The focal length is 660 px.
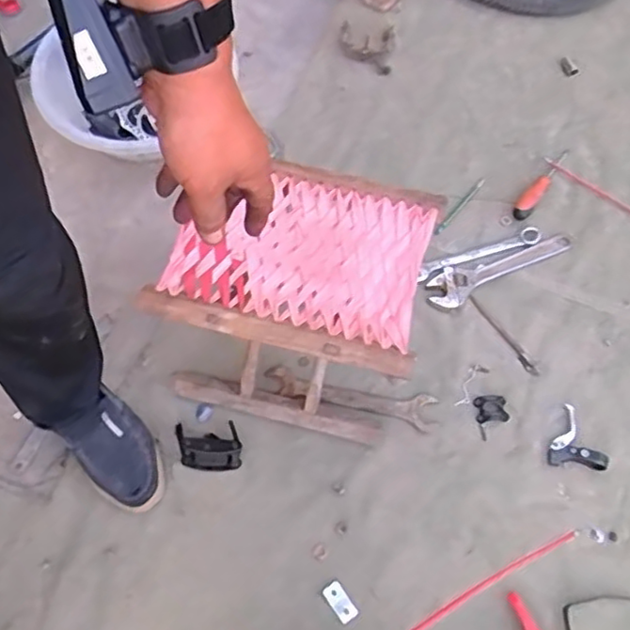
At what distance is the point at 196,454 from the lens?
0.938 m

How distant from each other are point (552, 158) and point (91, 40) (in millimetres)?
959

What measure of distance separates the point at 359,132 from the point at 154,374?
58.8cm

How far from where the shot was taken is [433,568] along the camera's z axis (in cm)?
89.5

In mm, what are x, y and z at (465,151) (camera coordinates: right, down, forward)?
(272, -294, 1185)

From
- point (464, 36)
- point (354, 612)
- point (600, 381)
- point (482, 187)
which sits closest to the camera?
point (354, 612)

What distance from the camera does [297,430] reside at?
0.977 m

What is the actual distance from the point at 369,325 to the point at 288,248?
0.140 metres

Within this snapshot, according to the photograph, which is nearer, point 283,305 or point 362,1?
point 283,305

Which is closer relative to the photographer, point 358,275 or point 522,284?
point 358,275

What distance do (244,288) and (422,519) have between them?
1.411 ft

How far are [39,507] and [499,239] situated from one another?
826 mm

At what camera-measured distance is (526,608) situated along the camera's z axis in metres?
0.875

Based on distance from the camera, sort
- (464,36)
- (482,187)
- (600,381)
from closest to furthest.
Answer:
(600,381), (482,187), (464,36)

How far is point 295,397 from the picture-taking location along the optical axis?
0.996 meters

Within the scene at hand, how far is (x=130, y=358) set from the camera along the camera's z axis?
1026 millimetres

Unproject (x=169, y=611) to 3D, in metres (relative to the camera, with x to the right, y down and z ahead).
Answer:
(-0.194, 0.397, 0.879)

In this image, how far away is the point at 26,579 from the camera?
0.885 metres

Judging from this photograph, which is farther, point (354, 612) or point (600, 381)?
point (600, 381)

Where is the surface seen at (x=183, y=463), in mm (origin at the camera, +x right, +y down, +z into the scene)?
(-190, 214, 951)

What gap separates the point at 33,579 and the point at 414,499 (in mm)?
533

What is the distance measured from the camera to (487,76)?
1.239m

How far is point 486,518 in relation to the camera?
3.012 feet
